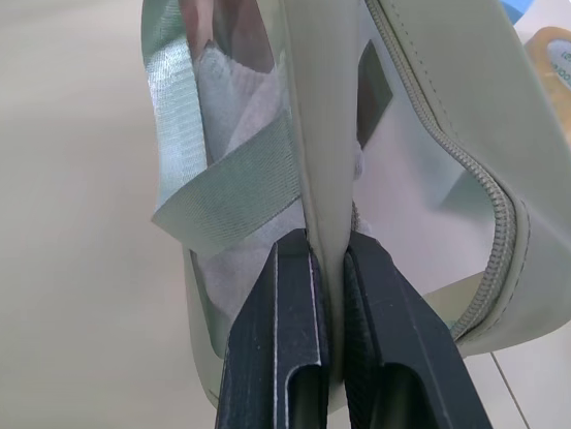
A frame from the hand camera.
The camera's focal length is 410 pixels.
the spot at pixel (331, 269) vs the spot at pixel (398, 13) nearer: spot at pixel (331, 269)
the spot at pixel (434, 79) vs the spot at pixel (511, 258) nearer: spot at pixel (511, 258)
the spot at pixel (266, 284) vs the spot at pixel (532, 425) nearer: spot at pixel (266, 284)
the spot at pixel (517, 193) range from camera (centimetres): 10
spatial distance the spot at pixel (511, 258) to the spot at pixel (434, 79) (centimetres): 5
the spot at pixel (331, 269) distance from the spot at pixel (532, 425) (centimetres): 23
